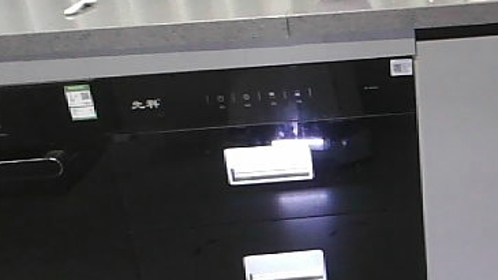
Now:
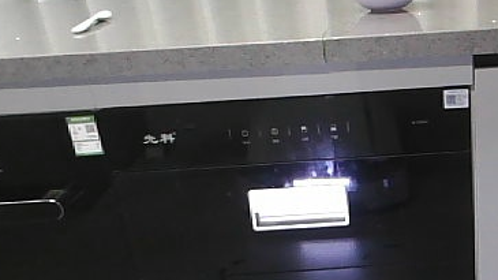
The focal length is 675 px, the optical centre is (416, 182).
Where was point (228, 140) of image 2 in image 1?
[206, 105]
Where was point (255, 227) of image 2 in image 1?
[231, 182]
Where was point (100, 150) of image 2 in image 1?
[93, 115]
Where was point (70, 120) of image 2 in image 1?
[67, 89]
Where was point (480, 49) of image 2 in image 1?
[420, 24]
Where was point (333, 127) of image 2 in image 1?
[297, 93]
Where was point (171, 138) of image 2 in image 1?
[156, 104]
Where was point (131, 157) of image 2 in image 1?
[121, 121]
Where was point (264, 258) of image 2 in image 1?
[239, 210]
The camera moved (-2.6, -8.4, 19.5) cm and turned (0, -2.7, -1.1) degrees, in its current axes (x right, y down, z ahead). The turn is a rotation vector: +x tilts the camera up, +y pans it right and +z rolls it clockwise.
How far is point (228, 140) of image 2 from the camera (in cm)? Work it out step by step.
Same point in image 1: (206, 105)
Lens distortion: small
With the camera's turn undone = (206, 105) rotated by (0, 2.7, 1.1) degrees = (242, 102)
Shift in y = 102 - 140 = -38 px
Pixels from centre = 102 - 182 = -80 px
Depth = (focal length * move down - pixels from centre * move ahead) / shift = (675 * (-8.4) - (-80) * 19.5) / (-38) = (-5670 - (-1560)) / (-38) = -4110 / (-38) = 108.2 cm
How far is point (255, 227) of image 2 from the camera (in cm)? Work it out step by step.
Same point in image 1: (231, 182)
Lens distortion: small
With the camera's turn undone = (231, 182) rotated by (0, 2.7, 1.1) degrees = (265, 179)
Shift in y = 179 - 227 = -48 px
Pixels from centre = 179 - 182 = -3 px
Depth = (focal length * move down - pixels from centre * move ahead) / shift = (675 * (-8.4) - (-3) * 19.5) / (-48) = (-5670 - (-58.5)) / (-48) = -5611.5 / (-48) = 116.9 cm
